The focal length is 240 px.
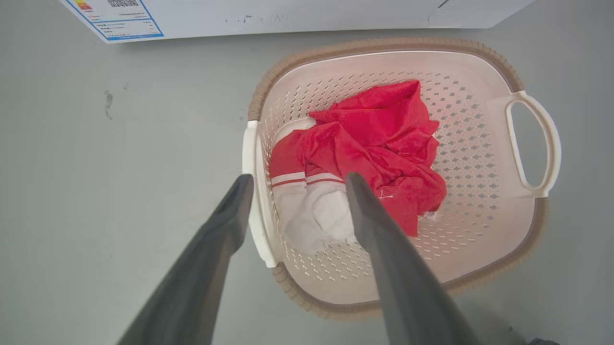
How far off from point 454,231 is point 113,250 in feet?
1.603

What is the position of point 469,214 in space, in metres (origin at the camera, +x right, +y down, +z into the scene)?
(0.232, 0.072, 0.330)

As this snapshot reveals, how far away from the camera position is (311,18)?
31.7cm

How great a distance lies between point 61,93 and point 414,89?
520mm

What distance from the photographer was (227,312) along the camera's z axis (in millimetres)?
336

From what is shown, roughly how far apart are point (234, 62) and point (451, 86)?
0.317 metres

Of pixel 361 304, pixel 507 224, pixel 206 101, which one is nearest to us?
pixel 361 304

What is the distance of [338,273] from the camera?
26.6cm

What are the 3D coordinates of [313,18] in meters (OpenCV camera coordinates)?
(0.009, -0.200, 0.318)

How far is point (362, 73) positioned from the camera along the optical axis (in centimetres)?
26.7

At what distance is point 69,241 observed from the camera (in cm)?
32.2

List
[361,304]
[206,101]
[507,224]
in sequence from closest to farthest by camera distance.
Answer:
1. [361,304]
2. [507,224]
3. [206,101]

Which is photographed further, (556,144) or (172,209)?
(172,209)

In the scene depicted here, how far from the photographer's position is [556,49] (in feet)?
1.547

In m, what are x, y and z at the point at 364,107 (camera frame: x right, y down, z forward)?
(0.079, -0.079, 0.324)

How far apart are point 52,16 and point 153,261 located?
1.387 ft

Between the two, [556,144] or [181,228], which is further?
[181,228]

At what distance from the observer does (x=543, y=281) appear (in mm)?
421

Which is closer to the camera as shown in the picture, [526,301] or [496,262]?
[496,262]

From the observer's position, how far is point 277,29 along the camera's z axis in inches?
13.06

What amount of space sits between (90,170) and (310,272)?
1.153 ft

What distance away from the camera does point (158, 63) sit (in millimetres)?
359

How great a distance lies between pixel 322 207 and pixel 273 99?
0.150 metres
